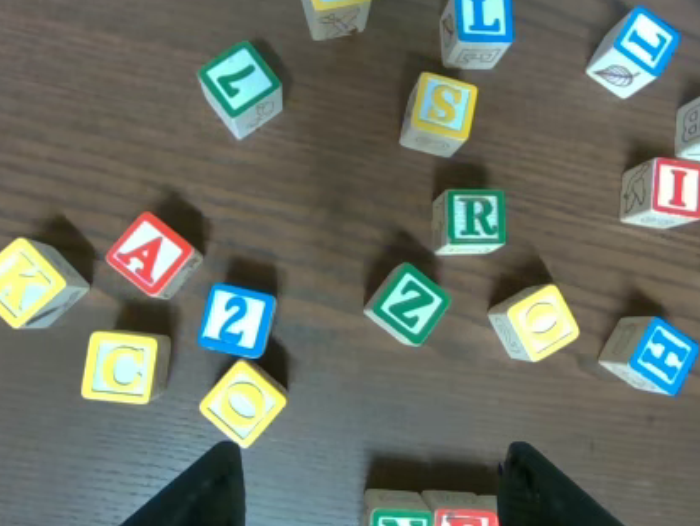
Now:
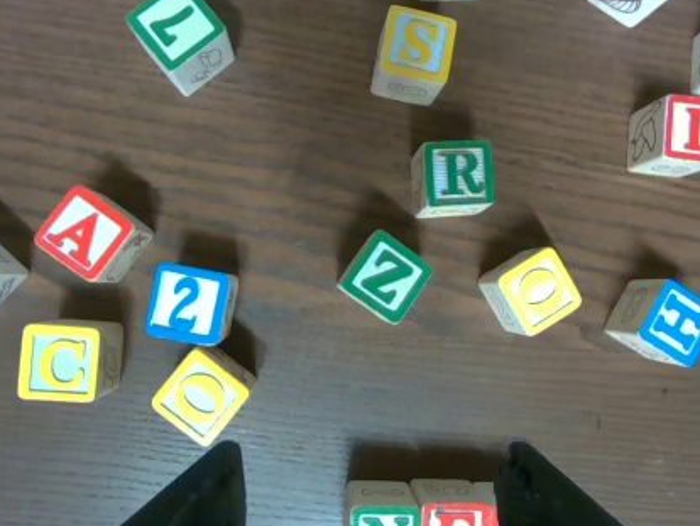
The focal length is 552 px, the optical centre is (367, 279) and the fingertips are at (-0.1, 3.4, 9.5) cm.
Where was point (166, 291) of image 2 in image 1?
[218, 308]
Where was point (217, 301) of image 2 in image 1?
[262, 319]
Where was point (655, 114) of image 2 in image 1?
[644, 173]
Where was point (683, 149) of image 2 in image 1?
[669, 205]
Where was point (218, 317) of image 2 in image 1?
[263, 332]
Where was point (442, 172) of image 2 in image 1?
[461, 215]
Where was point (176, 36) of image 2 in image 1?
[239, 89]
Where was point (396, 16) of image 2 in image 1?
[426, 81]
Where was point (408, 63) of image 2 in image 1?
[434, 121]
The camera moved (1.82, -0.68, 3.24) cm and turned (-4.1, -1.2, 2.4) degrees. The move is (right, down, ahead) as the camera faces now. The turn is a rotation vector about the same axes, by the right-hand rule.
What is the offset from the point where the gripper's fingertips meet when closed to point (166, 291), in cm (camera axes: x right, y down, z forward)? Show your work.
Same point in image 1: (218, 308)
Lens distortion: small
With the camera's turn undone = (218, 308) rotated by (4.1, 1.2, -2.4) degrees = (231, 274)
Disparity in x = 231 - 166 = 65 px
Pixels from centre = 231 - 367 = -136 px
Depth = (focal length · move right - pixels from centre · move ahead) / disparity = (552 · 1.82 - (-136) · 3.24) / 65 = (1004.64 - (-440.64)) / 65 = 1445.28 / 65 = 22.2 cm
Right of the camera = (x - centre x) · depth / focal length = (166 - 367) · 22.2 / 552 = -8.1 cm
Down from the camera = (y - centre y) · depth / focal length = (291 - 279) · 22.2 / 552 = 0.5 cm
From the fingertips = (right, down, depth) - fingertips = (-8.1, 0.5, 22.2) - (-0.1, 3.4, 9.5) = (-8.0, -2.9, 12.7) cm
Between the fingers? no
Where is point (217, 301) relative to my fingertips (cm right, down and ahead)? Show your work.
Same point in image 1: (262, 319)
Lens distortion: small
With the camera's turn undone = (262, 319) rotated by (4.1, 1.2, -2.4) degrees = (275, 283)
Disparity in x = 275 - 217 = 58 px
Pixels from centre = 275 - 367 = -92 px
Depth = (focal length · move right - pixels from centre · move ahead) / disparity = (552 · 1.82 - (-92) · 3.24) / 58 = (1004.64 - (-298.08)) / 58 = 1302.72 / 58 = 22.5 cm
Right of the camera = (x - centre x) · depth / focal length = (217 - 367) · 22.5 / 552 = -6.1 cm
Down from the camera = (y - centre y) · depth / focal length = (301 - 279) · 22.5 / 552 = 0.9 cm
From the fingertips = (right, down, depth) - fingertips = (-6.1, 0.9, 22.5) - (-0.1, 3.4, 9.5) = (-6.0, -2.5, 13.0) cm
Between the fingers? no
